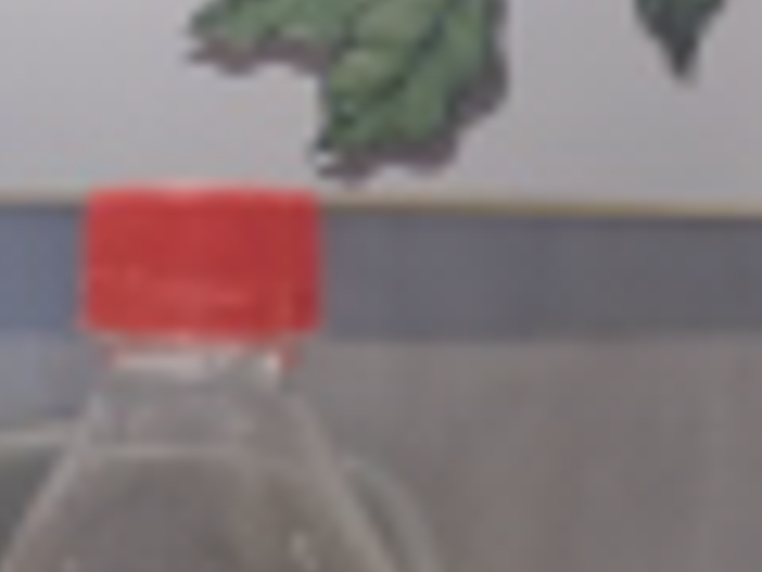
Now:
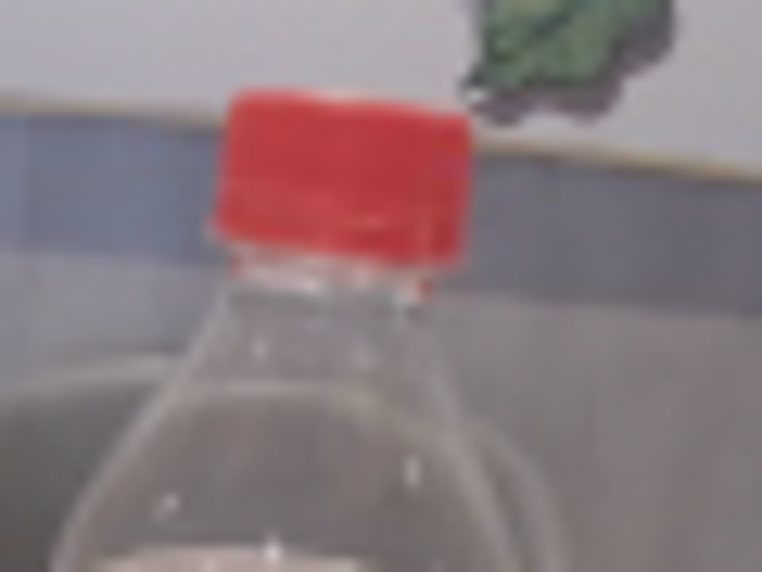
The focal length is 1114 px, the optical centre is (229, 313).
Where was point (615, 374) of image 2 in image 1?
[479, 403]
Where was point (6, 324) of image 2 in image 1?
out of view
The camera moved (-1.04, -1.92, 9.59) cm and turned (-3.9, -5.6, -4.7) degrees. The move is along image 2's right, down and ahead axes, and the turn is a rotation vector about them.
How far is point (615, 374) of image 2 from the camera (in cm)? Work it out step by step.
Same point in image 1: (479, 403)
Lens distortion: too large to triangulate
Depth ~ 122.0 cm
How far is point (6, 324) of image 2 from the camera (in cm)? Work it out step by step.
Same point in image 1: out of view, so can't triangulate
Depth ~ 131.1 cm
